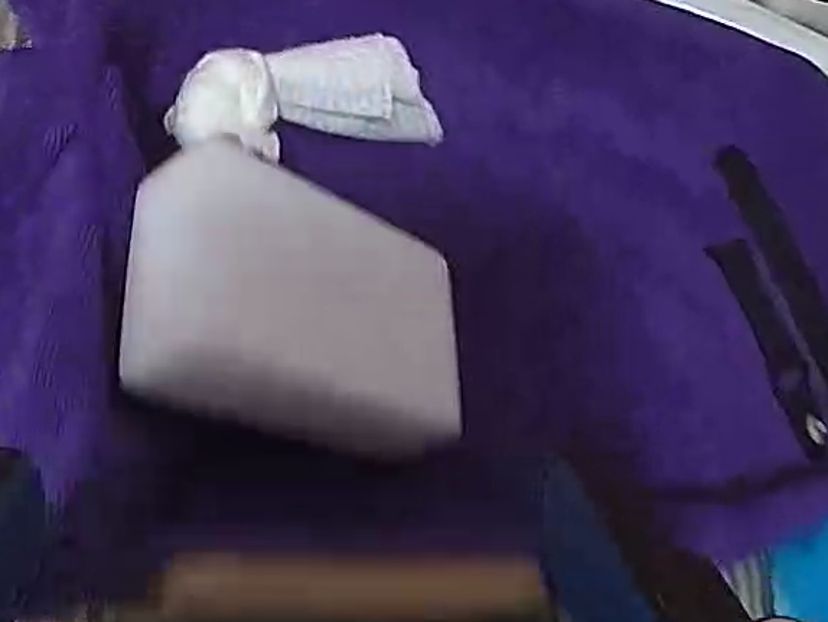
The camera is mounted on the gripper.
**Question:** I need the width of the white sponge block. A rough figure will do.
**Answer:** 0.06m.

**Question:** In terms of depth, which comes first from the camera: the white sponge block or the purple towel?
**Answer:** The white sponge block.

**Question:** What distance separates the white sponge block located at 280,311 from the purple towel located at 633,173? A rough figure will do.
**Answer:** 0.20m.

